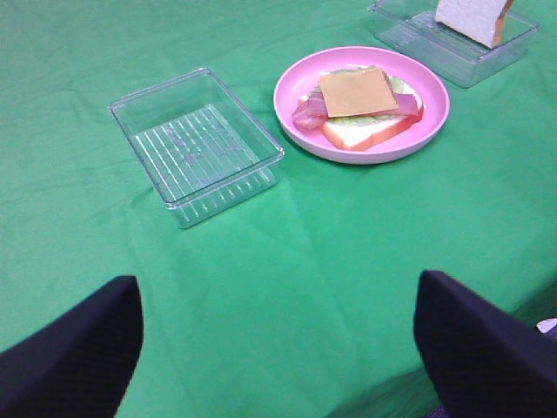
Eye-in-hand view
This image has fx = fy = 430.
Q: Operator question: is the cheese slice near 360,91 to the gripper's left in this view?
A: No.
